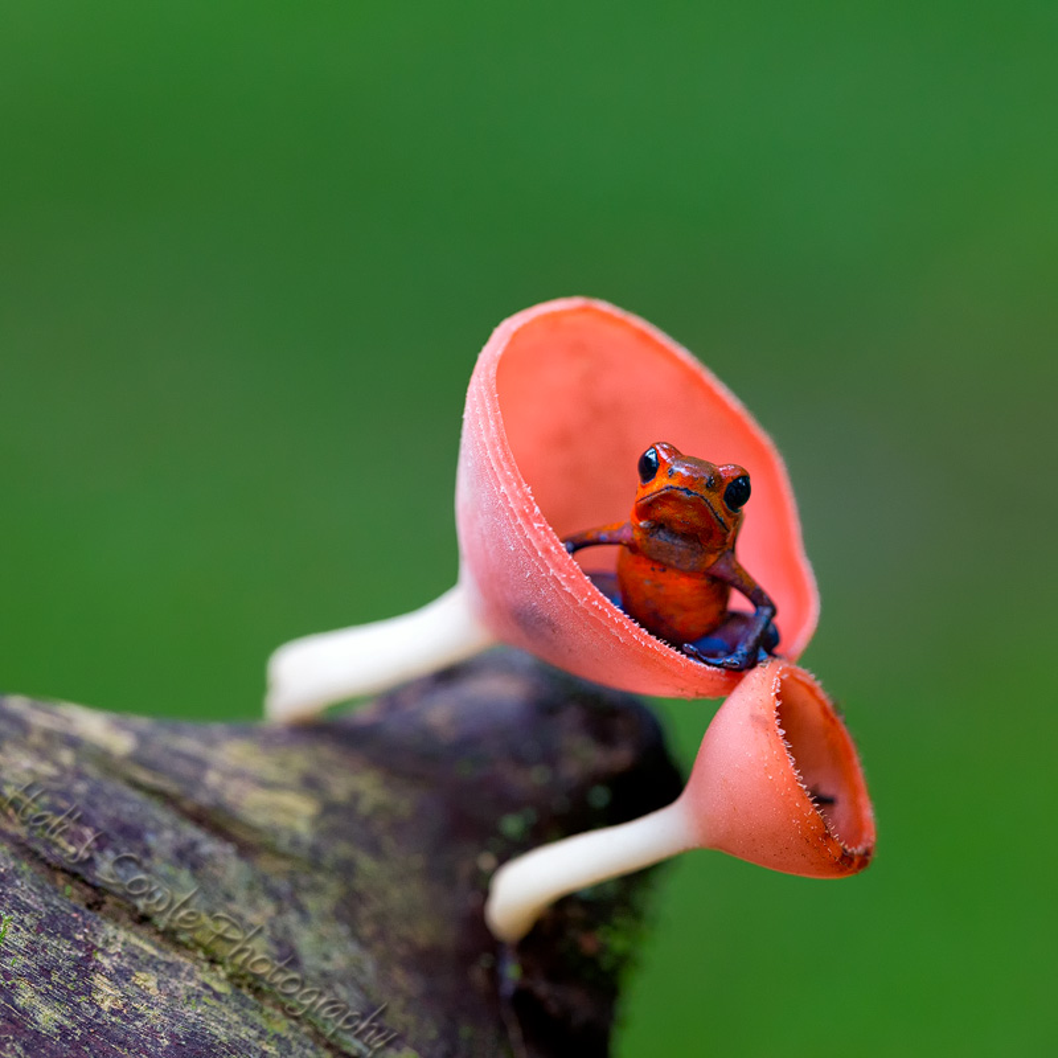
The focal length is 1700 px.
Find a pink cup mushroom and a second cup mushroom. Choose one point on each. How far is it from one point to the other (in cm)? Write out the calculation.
Pink cup mushroom: pixel (560, 488), depth ≈ 15.5 cm
Second cup mushroom: pixel (724, 804), depth ≈ 13.6 cm
Offset in the image plane ≈ 2.9 cm
Depth offset = 15.5 − 13.6 = 1.9 cm
Straight-line distance = √(offset in the image plane² + depth offset²) = √(2.9² + 1.9²) = 3.5 cm
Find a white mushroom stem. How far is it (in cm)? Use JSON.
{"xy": [370, 656], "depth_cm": 16.6}
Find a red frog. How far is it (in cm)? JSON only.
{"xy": [687, 561], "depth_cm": 13.9}
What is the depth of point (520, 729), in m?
0.177
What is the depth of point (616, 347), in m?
0.152
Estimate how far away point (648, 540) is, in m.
0.140
